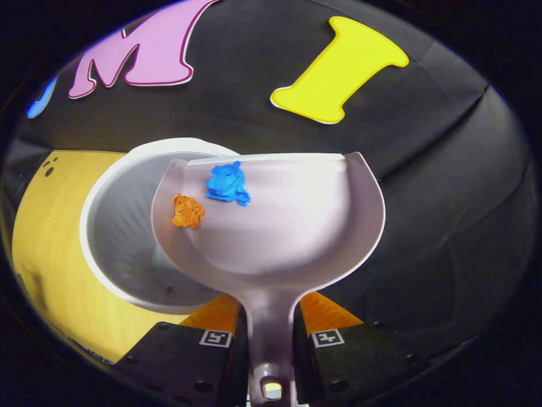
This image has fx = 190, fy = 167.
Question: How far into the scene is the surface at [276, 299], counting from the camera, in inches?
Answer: ~4.1 in

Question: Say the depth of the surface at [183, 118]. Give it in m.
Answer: ~0.314 m

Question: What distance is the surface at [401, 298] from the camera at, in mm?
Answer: ~449 mm

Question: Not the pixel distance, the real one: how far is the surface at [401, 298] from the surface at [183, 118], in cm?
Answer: ~91.1 cm

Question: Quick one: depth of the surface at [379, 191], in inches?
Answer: ~5.3 in

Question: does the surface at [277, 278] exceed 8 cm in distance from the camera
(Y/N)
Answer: Y

